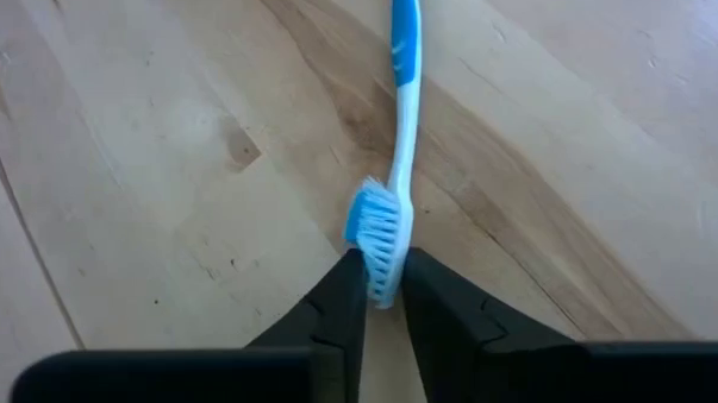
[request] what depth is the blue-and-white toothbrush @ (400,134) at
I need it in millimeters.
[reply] ~116mm
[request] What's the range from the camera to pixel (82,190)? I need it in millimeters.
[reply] ~140mm
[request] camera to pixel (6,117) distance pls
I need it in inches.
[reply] ~6.1in
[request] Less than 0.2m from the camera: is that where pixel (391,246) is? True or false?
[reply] True
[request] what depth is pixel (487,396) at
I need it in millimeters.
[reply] ~59mm
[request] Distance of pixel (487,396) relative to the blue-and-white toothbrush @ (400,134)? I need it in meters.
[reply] ~0.076m
